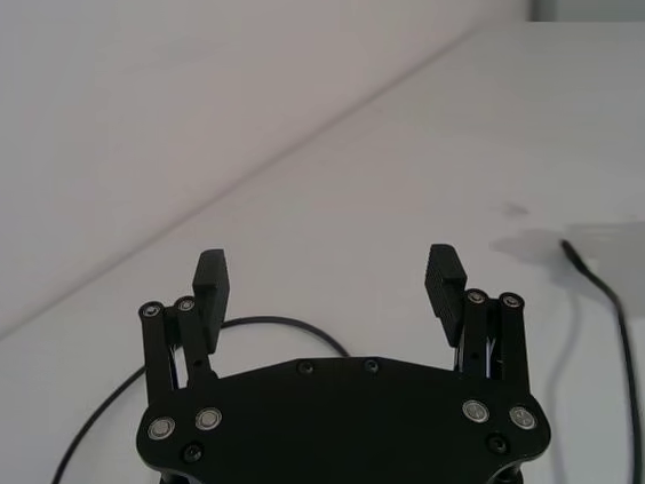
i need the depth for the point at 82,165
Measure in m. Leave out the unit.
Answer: 0.427
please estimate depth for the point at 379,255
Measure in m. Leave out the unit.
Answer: 0.396
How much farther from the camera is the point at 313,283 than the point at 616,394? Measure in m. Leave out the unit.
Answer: 0.135
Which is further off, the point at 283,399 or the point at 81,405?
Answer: point at 81,405
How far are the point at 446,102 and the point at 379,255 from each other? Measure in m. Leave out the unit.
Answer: 0.307
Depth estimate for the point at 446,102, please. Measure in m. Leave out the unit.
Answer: 0.600
